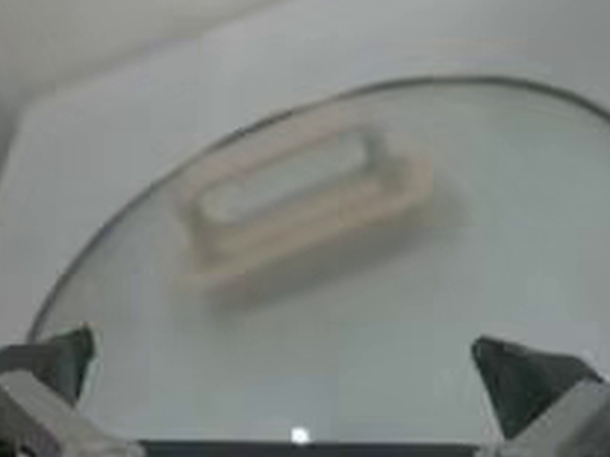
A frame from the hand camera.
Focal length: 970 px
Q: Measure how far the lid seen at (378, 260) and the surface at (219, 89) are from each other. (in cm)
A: 22.2
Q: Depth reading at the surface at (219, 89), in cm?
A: 58.8
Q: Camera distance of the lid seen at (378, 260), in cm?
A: 40.7
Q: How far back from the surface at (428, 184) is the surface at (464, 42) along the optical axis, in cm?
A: 14.0
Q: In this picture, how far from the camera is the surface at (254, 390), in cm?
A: 37.4
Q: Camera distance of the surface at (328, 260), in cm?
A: 41.6
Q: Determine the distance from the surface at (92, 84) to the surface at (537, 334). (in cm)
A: 42.2
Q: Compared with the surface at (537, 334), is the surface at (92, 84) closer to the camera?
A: No
